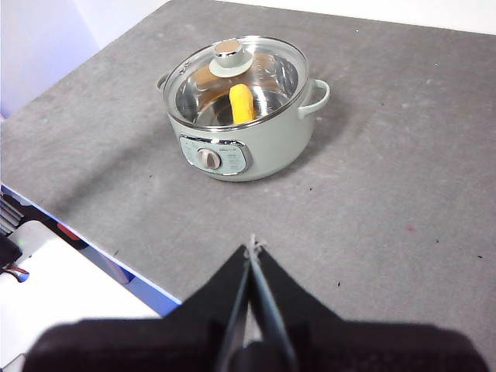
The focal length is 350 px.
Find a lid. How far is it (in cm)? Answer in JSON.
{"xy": [256, 74], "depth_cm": 61.9}
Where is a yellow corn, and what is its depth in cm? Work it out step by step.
Pixel: (242, 102)
Edge pixels: (231, 105), (252, 102)
Span in pixels = √((252 - 231)² + (105 - 102)²) = 21 px
Real span ≈ 3.8 cm
Depth = focal length · real span / span in pixels = 350 · 3.8 / 21 = 63.3 cm
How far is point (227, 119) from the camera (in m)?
0.639
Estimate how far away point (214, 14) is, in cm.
99.6
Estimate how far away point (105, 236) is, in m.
0.576
